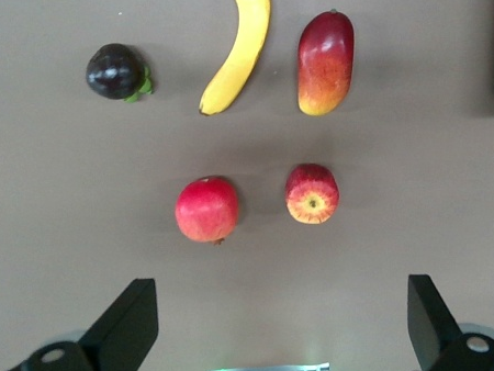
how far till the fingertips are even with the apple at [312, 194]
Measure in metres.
Something like 0.338 metres.
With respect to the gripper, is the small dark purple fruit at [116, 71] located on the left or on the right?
It's left for the small dark purple fruit at [116, 71].
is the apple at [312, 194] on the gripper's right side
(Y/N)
Y
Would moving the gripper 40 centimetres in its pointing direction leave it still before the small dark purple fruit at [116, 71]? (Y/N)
N
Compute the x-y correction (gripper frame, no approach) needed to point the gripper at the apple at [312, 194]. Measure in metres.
The sideways and vertical offset from the gripper's axis to the apple at [312, 194] is 0.010 metres right and 0.050 metres down.
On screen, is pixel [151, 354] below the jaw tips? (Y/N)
Y.
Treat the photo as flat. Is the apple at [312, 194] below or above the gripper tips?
In the photo, the apple at [312, 194] is above the gripper tips.
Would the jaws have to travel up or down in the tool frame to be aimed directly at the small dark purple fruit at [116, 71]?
In the end effector's frame, pointing straight at the small dark purple fruit at [116, 71] requires the gripper to move up.
